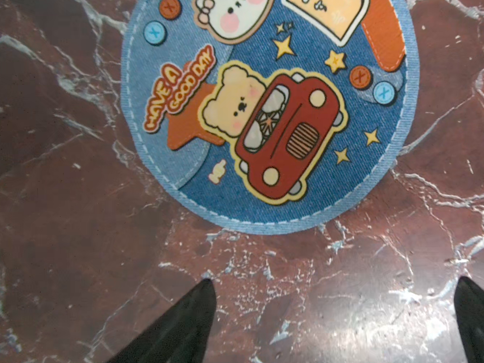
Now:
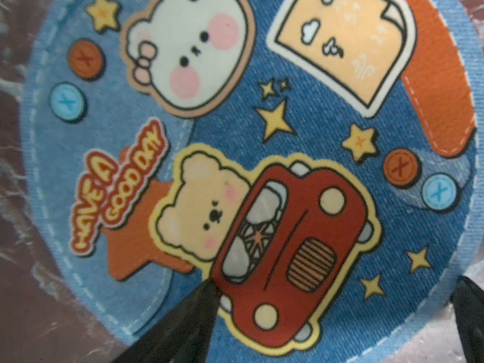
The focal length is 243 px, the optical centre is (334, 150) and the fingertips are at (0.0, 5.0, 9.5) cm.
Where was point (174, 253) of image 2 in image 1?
[213, 131]
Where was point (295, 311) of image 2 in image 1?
[291, 172]
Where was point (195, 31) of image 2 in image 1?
out of view
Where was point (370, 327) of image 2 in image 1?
[340, 184]
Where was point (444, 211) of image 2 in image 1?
[387, 105]
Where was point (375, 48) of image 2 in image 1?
[345, 6]
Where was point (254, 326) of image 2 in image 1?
[262, 183]
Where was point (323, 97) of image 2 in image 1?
[313, 33]
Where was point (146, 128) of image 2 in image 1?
[202, 50]
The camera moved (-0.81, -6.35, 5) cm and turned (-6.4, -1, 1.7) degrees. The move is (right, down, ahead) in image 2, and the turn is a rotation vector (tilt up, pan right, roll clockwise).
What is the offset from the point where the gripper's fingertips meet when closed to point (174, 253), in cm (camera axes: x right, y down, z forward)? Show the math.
Same point in image 1: (213, 131)
Lens distortion: small
Corrected for the turn = (213, 131) rotated by (6.4, 1, -1.7) degrees = (216, 107)
Disparity in y = 107 - 253 = -146 px
Pixels from centre = 107 - 150 = -43 px
Depth = (focal length × move down - pixels from centre × move ahead) / disparity = (243 × (-6.35) - (-43) × 5) / (-146) = (-1543.05 - (-215)) / (-146) = -1328.05 / (-146) = 9.1 cm
Right of the camera ≈ -6.0 cm
Down from the camera ≈ 3.6 cm
Offset = (right, down, depth) - fingertips = (-6.0, 3.6, 9.1) - (0.0, 5.0, 9.5) = (-6.0, -1.4, -0.4) cm
Between the fingers? no
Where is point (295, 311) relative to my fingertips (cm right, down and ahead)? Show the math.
Same point in image 1: (291, 172)
Lens distortion: small
Corrected for the turn = (291, 172) rotated by (6.4, 1, -1.7) degrees = (296, 146)
Disparity in y = 146 - 311 = -165 px
Pixels from centre = 146 - 150 = -4 px
Depth = (focal length × move down - pixels from centre × move ahead) / disparity = (243 × (-6.35) - (-4) × 5) / (-165) = (-1543.05 - (-20)) / (-165) = -1523.05 / (-165) = 9.2 cm
Right of the camera ≈ -1.5 cm
Down from the camera ≈ 5.8 cm
Offset = (right, down, depth) - fingertips = (-1.5, 5.8, 9.2) - (0.0, 5.0, 9.5) = (-1.5, 0.8, -0.3) cm
Between the fingers? yes
